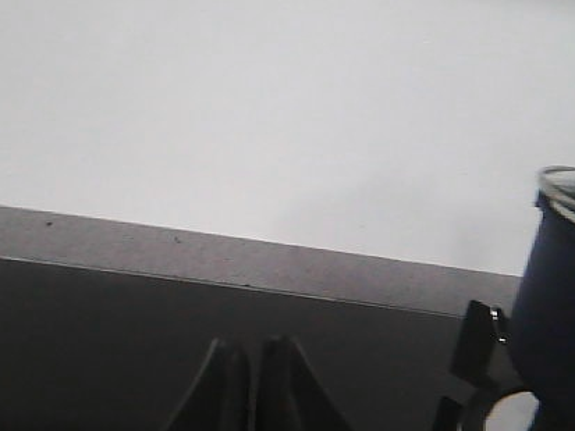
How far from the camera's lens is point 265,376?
99 millimetres

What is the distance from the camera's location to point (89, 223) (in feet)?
1.85

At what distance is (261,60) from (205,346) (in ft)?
0.74

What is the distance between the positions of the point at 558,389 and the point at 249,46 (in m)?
0.33

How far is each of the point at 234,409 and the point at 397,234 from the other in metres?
0.53

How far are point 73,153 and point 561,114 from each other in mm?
397

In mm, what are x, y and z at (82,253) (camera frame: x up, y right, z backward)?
(-29, -154, -512)

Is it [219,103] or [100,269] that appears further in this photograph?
[219,103]

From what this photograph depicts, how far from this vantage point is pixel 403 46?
1.753 feet

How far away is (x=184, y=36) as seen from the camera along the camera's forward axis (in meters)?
0.52

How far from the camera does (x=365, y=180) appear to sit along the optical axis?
57.8 centimetres

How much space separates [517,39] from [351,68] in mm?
130

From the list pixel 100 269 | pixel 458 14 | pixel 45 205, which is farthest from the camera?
pixel 45 205

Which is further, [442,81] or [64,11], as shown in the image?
[442,81]

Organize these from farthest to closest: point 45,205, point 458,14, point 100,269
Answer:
point 45,205 → point 458,14 → point 100,269

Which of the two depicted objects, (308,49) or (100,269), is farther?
(308,49)

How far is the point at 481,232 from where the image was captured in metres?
0.61

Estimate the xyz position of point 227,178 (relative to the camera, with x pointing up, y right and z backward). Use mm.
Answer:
(31, -50, -567)

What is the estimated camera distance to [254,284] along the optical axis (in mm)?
519

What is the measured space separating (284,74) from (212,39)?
62 millimetres

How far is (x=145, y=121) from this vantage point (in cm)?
54.0

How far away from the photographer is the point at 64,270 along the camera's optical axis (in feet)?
1.58

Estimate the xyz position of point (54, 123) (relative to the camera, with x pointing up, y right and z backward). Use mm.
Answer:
(73, -184, -533)
